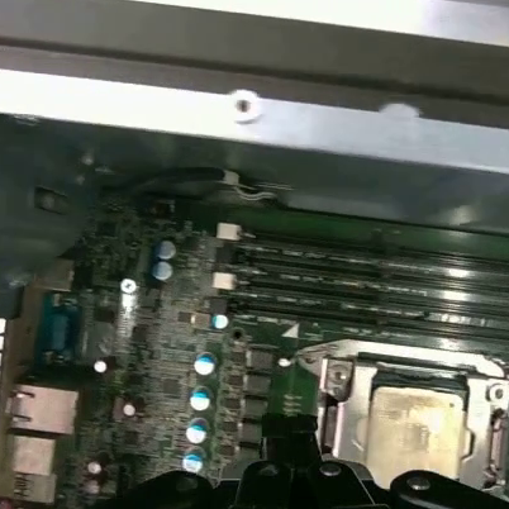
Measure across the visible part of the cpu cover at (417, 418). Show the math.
Physical span: about 8.2 cm
Edges: (318, 407), (508, 429)
Span in the image = sqrt((508 - 318)^2 + (429 - 407)^2) = 191 px
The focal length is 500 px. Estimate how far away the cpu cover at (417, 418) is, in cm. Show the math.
Distance from the camera = focal length * physical span / span in the image = 500 * 8.2 / 191 = 21.5 cm
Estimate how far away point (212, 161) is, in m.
0.161
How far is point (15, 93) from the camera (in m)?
0.074
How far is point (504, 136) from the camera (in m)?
0.073
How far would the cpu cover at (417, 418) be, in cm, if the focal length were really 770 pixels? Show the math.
Distance from the camera = focal length * physical span / span in the image = 770 * 8.2 / 191 = 33.1 cm
